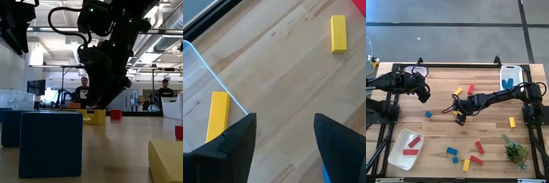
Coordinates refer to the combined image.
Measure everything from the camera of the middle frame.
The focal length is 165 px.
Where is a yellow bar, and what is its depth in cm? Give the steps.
Pixel: (217, 116)
Edge pixels: (208, 116), (228, 118)
Apparent size = √((228 - 208)² + (118 - 116)²) = 20 px
Physical size ≈ 3.4 cm
Depth = focal length · physical size / apparent size = 165 · 3.4 / 20 = 28.1 cm
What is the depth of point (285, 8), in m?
0.343
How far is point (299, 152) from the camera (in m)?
0.282
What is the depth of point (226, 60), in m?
0.327
